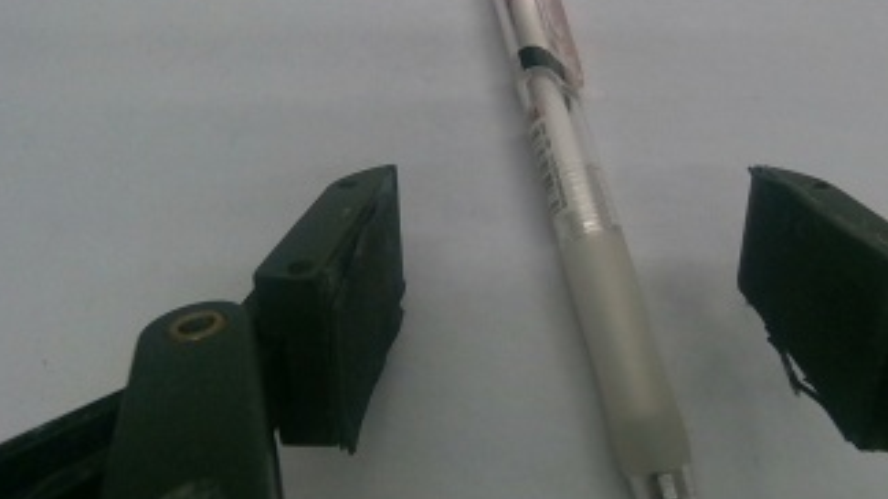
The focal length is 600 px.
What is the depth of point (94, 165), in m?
0.12
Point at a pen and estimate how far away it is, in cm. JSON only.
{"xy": [642, 418], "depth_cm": 10.0}
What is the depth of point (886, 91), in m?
0.14
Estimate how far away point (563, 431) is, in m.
0.10
